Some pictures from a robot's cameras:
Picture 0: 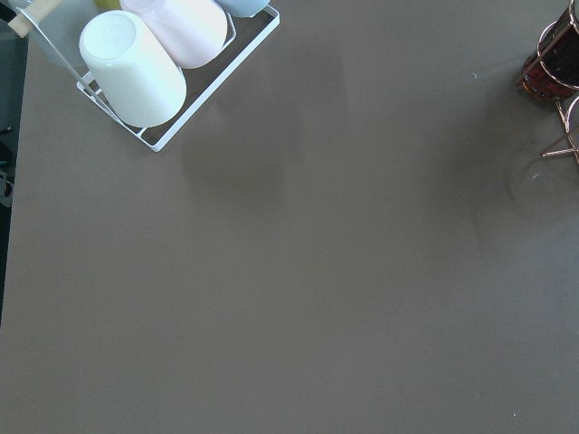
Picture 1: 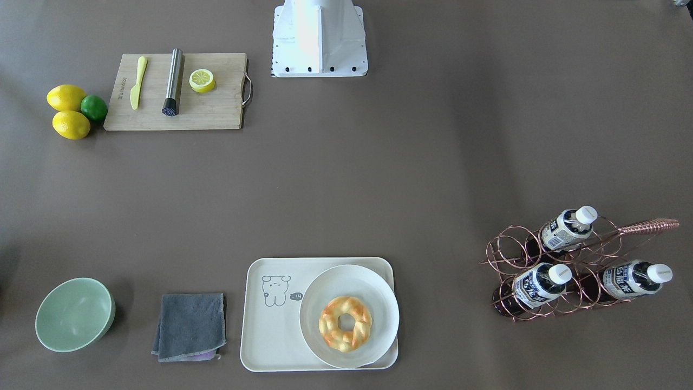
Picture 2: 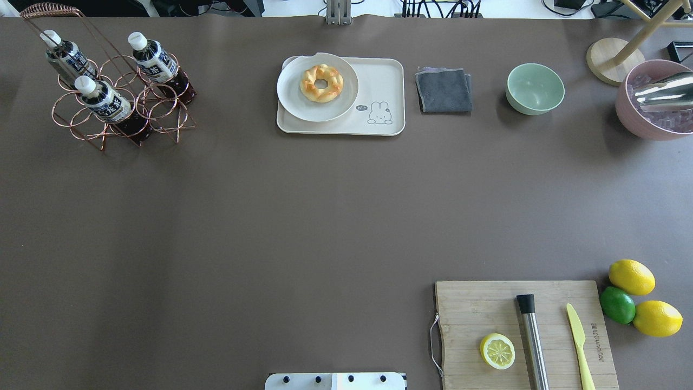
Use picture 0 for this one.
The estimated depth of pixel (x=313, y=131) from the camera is 48.6 centimeters.
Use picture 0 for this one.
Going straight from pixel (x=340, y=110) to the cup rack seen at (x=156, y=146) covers 21.6 centimeters.
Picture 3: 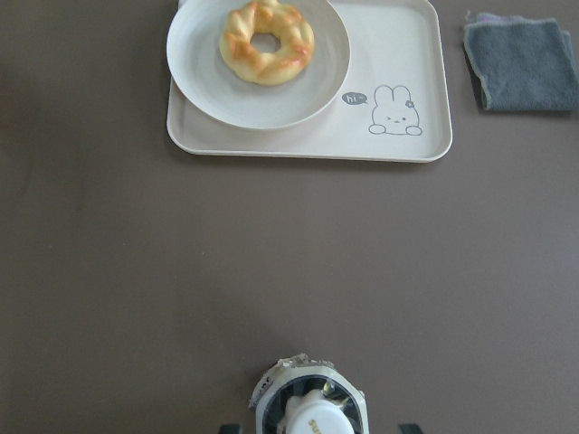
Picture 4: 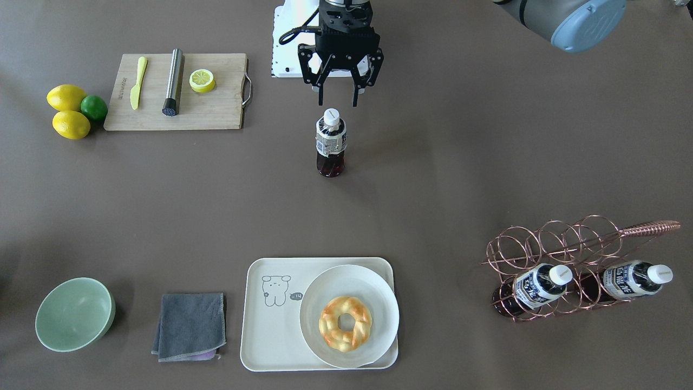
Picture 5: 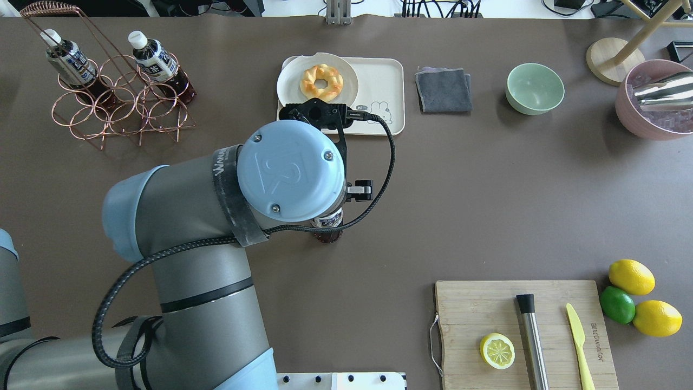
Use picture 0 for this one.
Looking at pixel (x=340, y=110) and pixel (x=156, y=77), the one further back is pixel (x=340, y=110).
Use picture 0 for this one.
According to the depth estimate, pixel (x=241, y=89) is 50.3 centimeters from the camera.
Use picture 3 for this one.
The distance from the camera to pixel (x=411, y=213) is 43.8 centimeters.
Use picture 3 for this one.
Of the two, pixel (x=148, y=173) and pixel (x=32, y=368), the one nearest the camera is pixel (x=32, y=368).
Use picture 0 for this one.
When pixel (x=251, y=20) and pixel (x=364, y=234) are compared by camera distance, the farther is pixel (x=251, y=20).
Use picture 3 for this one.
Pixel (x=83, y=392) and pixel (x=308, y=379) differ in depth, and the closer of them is pixel (x=308, y=379).
